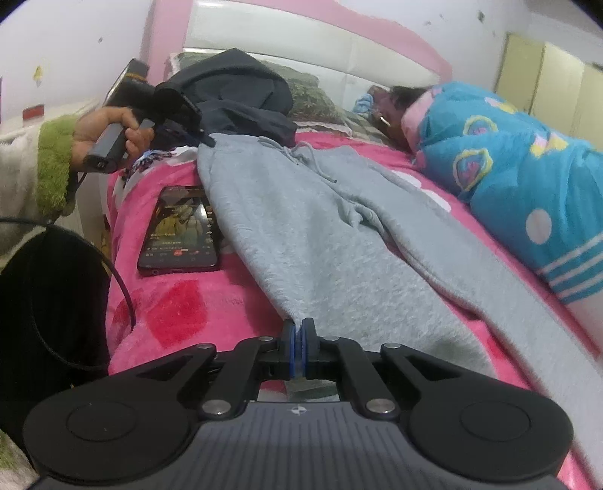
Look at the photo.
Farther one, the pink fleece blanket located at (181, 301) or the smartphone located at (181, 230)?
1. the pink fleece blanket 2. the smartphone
2.
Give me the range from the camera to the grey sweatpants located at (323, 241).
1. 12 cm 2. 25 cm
2.
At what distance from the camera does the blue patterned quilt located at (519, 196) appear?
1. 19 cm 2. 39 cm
2.
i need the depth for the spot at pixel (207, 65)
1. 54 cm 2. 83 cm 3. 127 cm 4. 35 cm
1.
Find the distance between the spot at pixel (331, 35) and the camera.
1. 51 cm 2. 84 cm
2.
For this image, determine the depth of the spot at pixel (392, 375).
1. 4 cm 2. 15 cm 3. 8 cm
3.
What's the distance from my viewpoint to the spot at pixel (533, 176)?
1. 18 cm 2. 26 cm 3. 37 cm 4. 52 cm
3.
